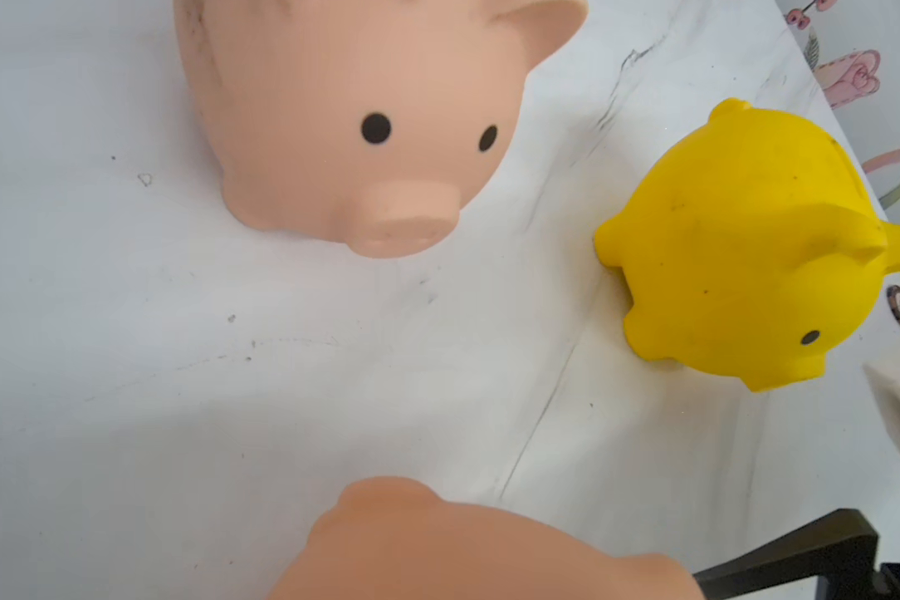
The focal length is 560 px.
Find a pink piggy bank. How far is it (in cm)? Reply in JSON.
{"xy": [363, 36], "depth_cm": 13.0}
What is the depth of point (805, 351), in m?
0.233
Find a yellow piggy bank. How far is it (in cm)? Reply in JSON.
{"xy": [750, 240], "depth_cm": 22.0}
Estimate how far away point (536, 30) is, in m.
0.151
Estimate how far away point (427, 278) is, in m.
0.231
